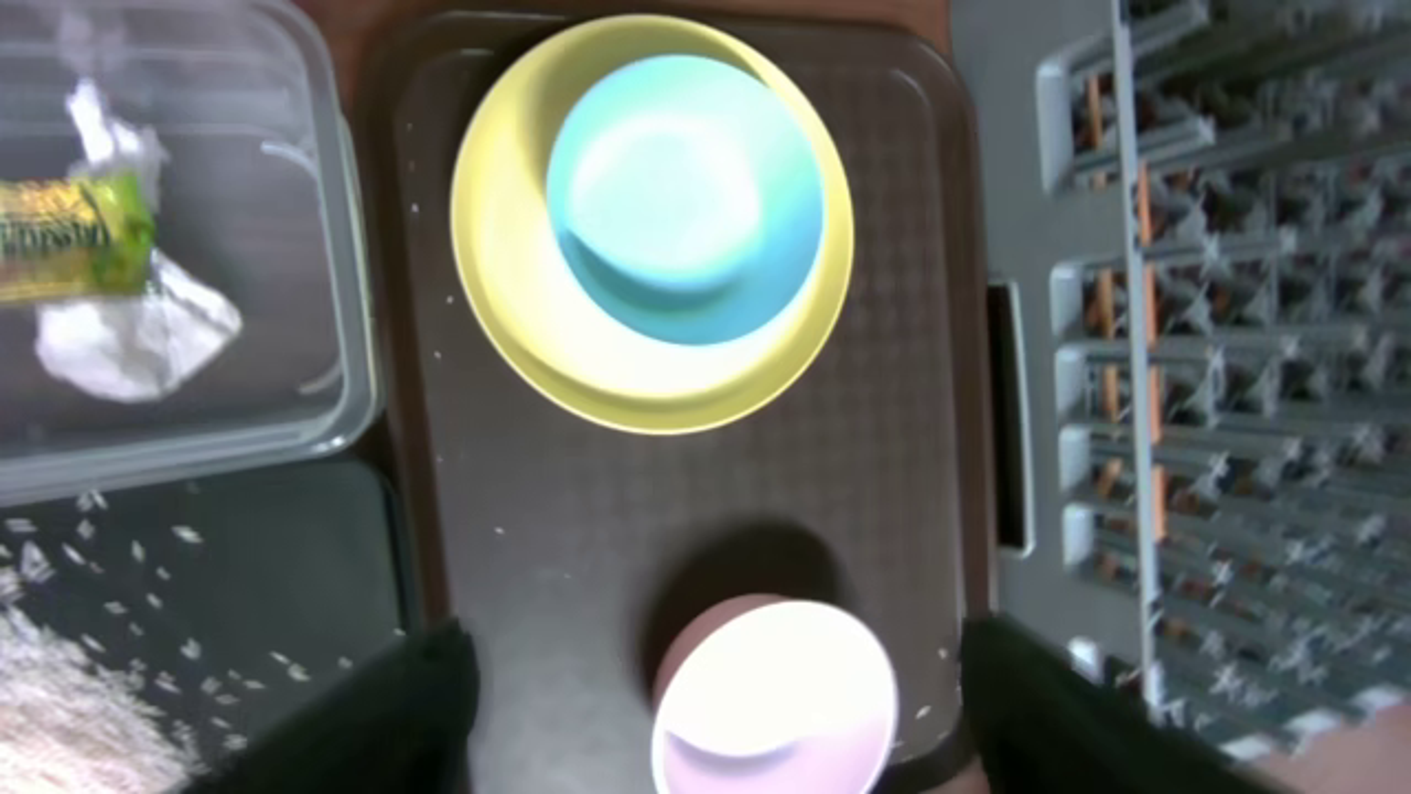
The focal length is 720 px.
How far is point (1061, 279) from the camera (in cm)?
34.7
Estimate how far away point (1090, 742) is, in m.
0.065
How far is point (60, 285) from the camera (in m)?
0.236
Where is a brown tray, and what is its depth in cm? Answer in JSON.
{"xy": [596, 528], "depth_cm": 34.1}
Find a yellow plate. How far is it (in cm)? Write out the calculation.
Position in the image: (644, 384)
Opposite edges: (453, 224), (852, 224)
Size in the image = 852 - 453 = 399 px
True size: about 18.8 cm
Depth = focal length * true size / size in the image = 720 * 18.8 / 399 = 33.9 cm
